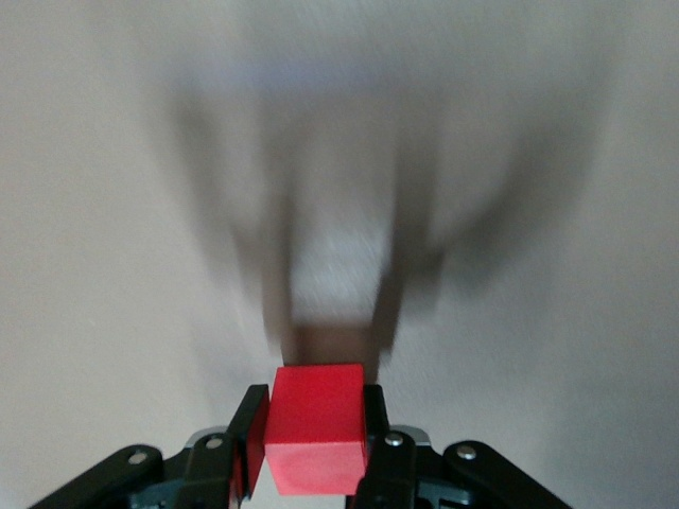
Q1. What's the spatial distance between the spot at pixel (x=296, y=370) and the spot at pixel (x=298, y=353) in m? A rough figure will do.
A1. 0.01

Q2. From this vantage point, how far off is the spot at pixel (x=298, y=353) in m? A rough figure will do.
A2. 0.17

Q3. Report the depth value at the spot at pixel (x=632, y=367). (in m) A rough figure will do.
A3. 0.16

